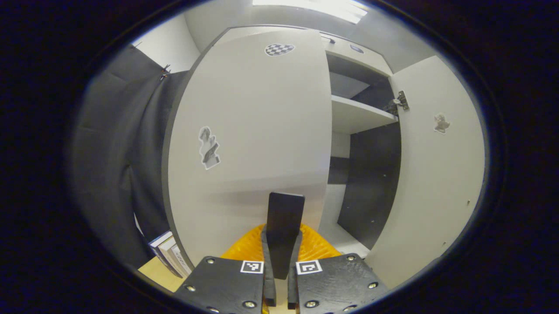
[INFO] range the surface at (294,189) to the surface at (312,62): 22.1 centimeters.
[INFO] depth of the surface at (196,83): 15.1 centimeters.
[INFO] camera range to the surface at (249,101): 15.7 centimeters.
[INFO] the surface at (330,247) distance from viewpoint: 8.4 centimeters.
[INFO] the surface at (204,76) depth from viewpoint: 15.2 centimeters.
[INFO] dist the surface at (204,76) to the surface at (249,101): 9.6 centimeters.
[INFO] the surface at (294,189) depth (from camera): 15.7 centimeters.
